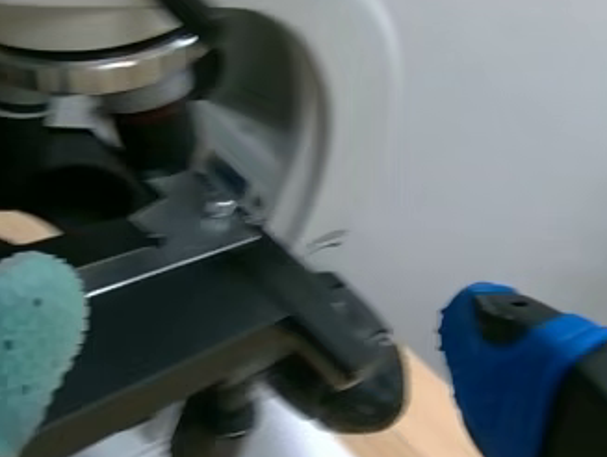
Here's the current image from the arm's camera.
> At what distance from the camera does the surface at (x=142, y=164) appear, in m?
It's 0.19 metres away.
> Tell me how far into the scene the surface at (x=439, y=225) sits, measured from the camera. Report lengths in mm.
It's 1362 millimetres away.
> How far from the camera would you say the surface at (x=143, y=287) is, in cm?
The camera is 20 centimetres from the surface at (x=143, y=287).
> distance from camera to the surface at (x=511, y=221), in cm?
Depth: 134 centimetres.
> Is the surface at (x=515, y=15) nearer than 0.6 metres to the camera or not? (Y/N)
N
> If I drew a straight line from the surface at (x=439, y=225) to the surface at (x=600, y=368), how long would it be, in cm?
roughly 129 centimetres
